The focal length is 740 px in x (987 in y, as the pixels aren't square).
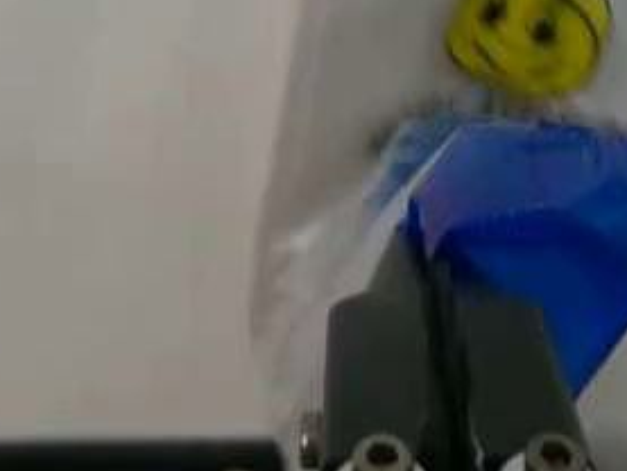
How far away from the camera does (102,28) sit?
1.563 ft

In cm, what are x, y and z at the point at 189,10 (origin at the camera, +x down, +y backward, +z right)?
(-10.6, -47.7, -7.7)

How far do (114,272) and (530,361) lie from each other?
487 millimetres

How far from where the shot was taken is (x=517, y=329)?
0.11 m

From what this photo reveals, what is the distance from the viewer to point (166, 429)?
0.63 metres

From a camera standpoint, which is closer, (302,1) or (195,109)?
(302,1)

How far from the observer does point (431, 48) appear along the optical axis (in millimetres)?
462

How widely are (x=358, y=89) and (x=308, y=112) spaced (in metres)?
0.04

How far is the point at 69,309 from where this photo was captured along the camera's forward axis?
56.7 centimetres

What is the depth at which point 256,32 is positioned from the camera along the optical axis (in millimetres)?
488

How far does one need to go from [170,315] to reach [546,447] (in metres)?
0.51

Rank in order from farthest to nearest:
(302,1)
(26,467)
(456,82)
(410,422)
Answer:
(26,467), (456,82), (302,1), (410,422)

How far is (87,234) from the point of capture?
0.54m

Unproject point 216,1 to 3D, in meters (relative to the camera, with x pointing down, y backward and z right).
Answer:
(-0.110, -0.476, -0.060)

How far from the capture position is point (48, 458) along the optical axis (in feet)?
2.07

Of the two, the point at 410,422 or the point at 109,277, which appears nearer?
the point at 410,422

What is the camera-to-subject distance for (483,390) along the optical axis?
0.323 feet

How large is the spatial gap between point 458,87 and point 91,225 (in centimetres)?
26.7

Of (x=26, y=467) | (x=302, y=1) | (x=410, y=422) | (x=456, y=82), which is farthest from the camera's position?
(x=26, y=467)

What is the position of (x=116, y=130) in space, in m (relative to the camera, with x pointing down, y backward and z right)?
(-0.052, -0.507, -0.131)

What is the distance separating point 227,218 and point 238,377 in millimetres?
117

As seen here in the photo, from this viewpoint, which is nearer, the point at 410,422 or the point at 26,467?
the point at 410,422

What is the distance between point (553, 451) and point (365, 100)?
367 millimetres
